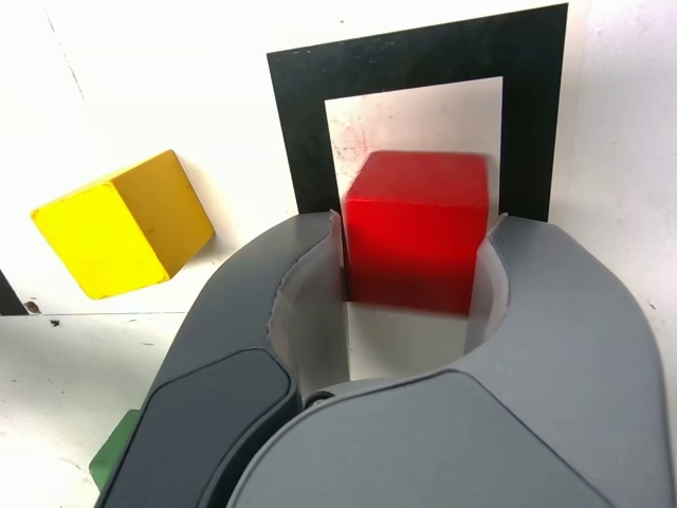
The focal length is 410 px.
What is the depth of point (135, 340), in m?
0.23
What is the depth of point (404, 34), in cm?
13.5
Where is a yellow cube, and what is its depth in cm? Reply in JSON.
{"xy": [123, 232], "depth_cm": 14.3}
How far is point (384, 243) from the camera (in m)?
0.12
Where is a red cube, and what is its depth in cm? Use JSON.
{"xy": [417, 205], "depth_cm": 11.2}
